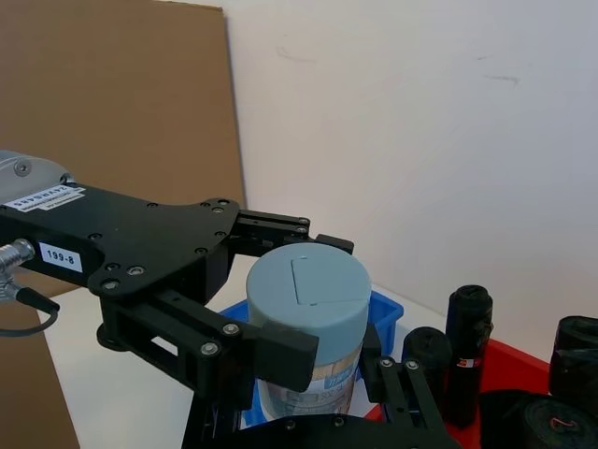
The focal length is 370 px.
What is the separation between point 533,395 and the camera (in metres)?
0.24

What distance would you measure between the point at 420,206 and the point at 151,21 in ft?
1.93

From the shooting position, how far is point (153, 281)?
0.12 metres

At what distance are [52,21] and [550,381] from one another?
2.675ft

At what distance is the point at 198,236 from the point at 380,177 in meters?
0.49

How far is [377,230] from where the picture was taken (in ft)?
2.09

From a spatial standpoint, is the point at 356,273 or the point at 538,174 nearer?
the point at 356,273

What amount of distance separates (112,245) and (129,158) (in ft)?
2.16

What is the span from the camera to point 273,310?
0.400 ft

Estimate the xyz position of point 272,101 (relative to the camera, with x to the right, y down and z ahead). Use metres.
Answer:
(-0.051, -0.248, 0.738)

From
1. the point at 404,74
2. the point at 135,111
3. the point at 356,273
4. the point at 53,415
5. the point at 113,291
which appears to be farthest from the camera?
the point at 53,415

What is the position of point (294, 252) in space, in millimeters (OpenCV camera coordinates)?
(-1, 11, 145)

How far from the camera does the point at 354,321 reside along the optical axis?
12.5 cm

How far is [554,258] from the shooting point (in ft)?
1.44

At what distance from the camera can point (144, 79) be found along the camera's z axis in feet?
2.29

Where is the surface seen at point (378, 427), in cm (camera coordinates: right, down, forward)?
(2.5, 6.2, 11.3)

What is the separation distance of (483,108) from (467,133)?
0.04 m

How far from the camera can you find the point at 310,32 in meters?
0.61

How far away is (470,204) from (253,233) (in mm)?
408

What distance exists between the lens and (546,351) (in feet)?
1.57

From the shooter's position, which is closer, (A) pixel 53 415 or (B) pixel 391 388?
(B) pixel 391 388

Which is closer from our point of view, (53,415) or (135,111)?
(135,111)

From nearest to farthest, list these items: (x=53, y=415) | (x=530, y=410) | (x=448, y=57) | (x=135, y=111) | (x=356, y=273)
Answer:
(x=356, y=273) < (x=530, y=410) < (x=448, y=57) < (x=135, y=111) < (x=53, y=415)
